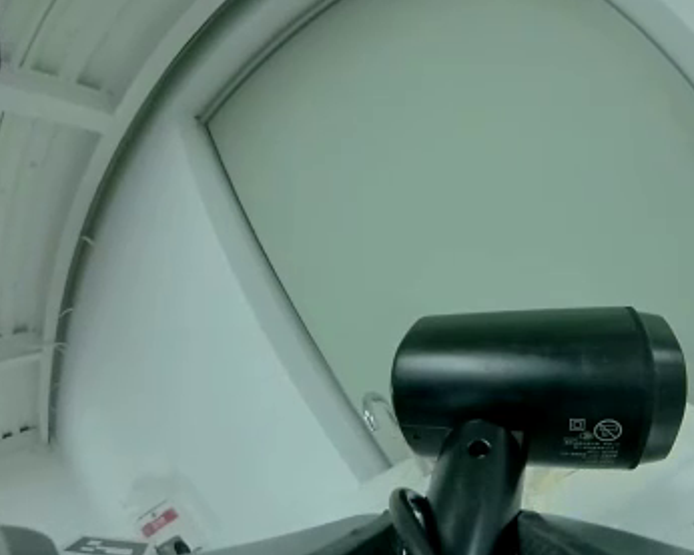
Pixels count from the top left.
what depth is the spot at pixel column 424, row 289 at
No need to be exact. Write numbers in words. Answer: Ninety centimetres.
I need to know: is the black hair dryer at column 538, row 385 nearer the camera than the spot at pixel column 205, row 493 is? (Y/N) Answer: Y.
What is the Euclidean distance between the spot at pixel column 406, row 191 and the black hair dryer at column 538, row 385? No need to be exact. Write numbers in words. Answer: Ninety-three centimetres.
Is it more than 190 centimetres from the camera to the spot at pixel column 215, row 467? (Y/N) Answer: N.
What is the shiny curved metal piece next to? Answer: the black hair dryer
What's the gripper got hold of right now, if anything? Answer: It's holding a black hair dryer by the handle.
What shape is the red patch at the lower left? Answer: roughly rectangular
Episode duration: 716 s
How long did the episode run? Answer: 716 s
